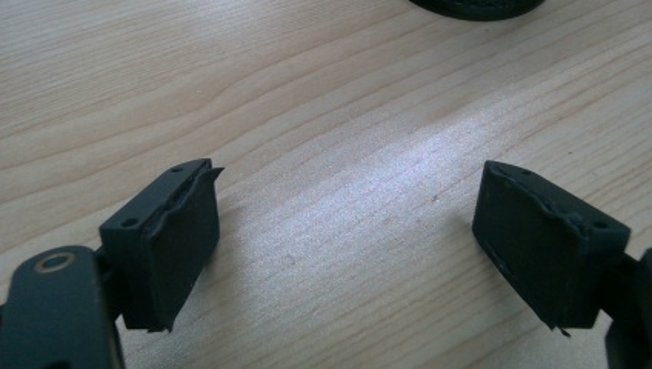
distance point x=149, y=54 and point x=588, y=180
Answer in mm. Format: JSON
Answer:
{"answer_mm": 169}
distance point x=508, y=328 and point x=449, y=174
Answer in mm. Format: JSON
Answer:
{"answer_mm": 49}
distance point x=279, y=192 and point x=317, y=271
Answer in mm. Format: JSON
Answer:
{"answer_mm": 28}
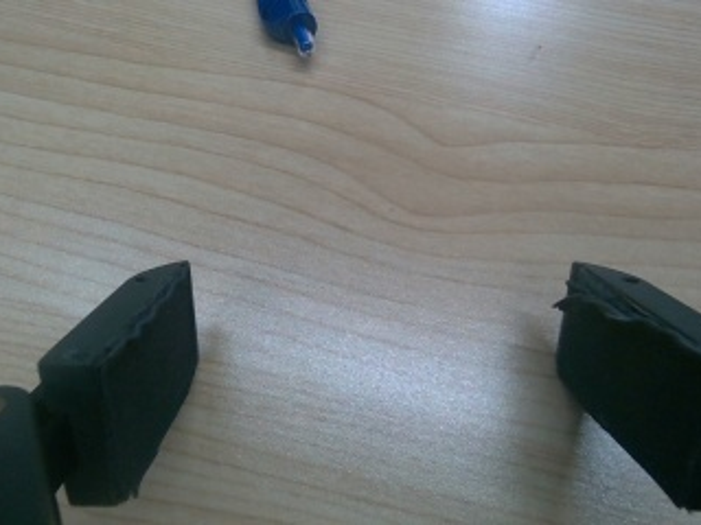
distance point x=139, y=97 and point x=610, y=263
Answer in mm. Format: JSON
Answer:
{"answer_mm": 139}
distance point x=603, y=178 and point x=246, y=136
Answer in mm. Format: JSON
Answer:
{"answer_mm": 99}
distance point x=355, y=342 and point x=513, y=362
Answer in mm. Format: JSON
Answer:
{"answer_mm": 35}
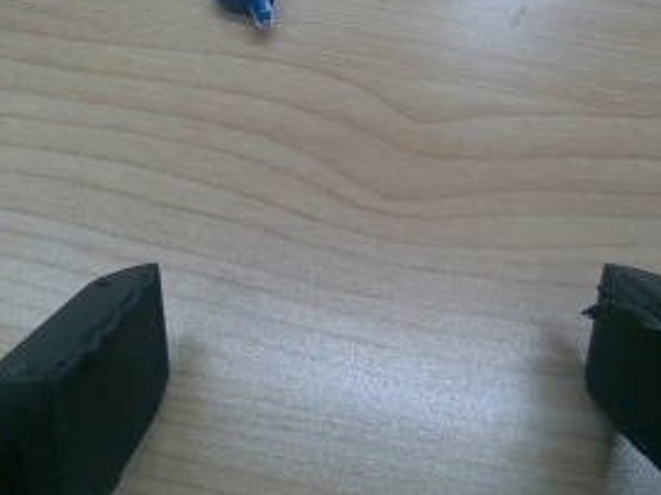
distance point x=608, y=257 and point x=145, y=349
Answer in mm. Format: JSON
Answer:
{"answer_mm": 97}
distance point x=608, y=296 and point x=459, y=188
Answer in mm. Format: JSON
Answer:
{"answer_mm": 48}
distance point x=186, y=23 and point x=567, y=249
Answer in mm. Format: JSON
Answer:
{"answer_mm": 120}
